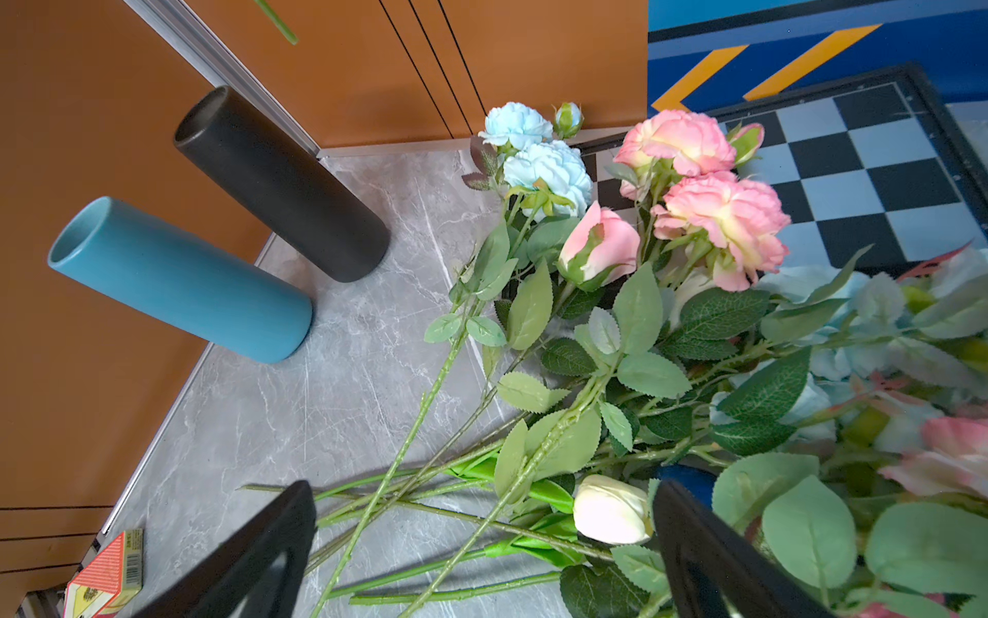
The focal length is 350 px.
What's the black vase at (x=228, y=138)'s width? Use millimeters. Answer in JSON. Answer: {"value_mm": 81}
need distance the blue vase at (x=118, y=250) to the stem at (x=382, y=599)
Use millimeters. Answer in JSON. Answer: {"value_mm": 348}
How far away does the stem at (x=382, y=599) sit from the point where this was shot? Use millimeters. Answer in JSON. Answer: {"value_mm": 282}
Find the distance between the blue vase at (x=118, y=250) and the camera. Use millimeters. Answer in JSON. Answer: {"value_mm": 290}
